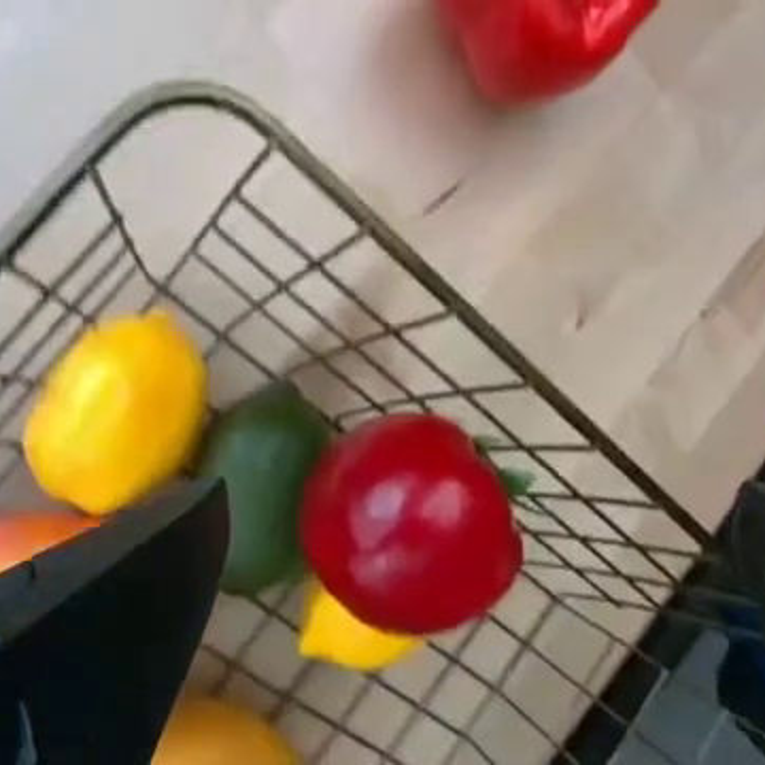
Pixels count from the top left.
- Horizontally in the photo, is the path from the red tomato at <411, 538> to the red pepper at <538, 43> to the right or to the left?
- Right
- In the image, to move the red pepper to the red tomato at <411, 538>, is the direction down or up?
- Down
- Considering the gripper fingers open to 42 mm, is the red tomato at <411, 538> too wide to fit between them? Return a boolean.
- True
